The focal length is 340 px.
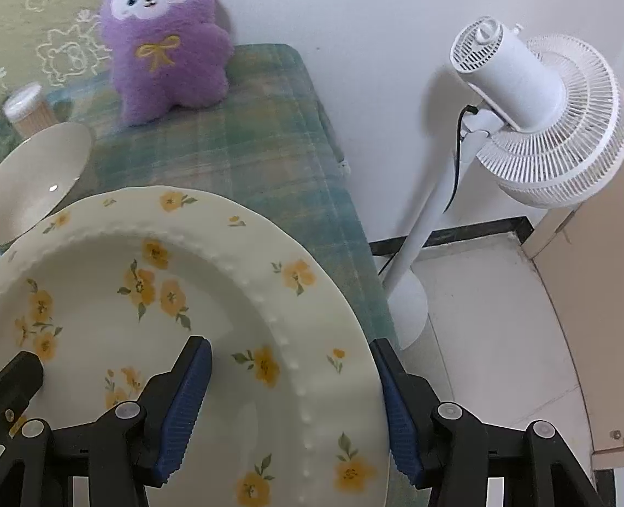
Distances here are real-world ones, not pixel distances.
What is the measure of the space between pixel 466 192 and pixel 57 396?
0.962 metres

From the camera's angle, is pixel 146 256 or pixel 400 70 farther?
pixel 400 70

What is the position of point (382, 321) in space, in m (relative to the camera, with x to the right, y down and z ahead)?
(0.044, 0.042, 0.204)

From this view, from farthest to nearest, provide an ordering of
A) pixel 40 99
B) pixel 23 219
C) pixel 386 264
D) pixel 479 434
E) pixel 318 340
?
pixel 386 264 → pixel 40 99 → pixel 23 219 → pixel 318 340 → pixel 479 434

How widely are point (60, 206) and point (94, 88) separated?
30.4 cm

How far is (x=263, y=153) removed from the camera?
277 mm

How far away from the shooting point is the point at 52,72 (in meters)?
0.325

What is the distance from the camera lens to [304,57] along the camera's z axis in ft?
1.438

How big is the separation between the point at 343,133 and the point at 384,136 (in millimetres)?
85

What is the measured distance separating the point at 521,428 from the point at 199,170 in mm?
1075

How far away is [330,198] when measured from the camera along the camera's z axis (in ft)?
0.831

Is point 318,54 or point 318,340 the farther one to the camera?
point 318,54

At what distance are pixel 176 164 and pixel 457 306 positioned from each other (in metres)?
0.943

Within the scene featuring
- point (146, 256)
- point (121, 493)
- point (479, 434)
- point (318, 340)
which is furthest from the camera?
point (146, 256)

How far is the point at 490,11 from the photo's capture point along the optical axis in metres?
0.389

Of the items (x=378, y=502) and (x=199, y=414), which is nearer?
(x=378, y=502)

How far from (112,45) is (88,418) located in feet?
1.129

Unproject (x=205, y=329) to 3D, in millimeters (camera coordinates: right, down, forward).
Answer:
(-40, 28, 119)

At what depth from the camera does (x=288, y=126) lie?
0.296 meters

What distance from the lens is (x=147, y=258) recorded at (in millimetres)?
125

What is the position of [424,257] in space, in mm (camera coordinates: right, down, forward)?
(367, 11, 1060)

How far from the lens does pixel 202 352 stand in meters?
0.105

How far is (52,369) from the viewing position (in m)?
0.113
